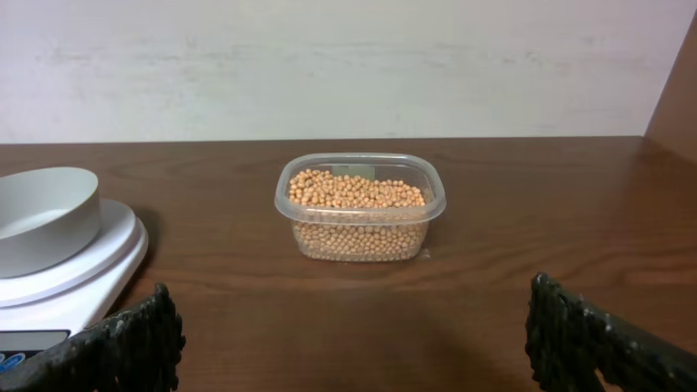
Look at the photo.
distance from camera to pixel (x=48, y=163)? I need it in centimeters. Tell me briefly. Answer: In camera coordinates, pixel (x=48, y=163) has a depth of 54.9 cm.
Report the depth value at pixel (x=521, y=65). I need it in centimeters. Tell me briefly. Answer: By my estimate, pixel (x=521, y=65) is 57.1 cm from the camera.
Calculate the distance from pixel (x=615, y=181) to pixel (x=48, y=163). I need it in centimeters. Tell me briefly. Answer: As the crow flies, pixel (x=615, y=181) to pixel (x=48, y=163) is 85.0 cm.
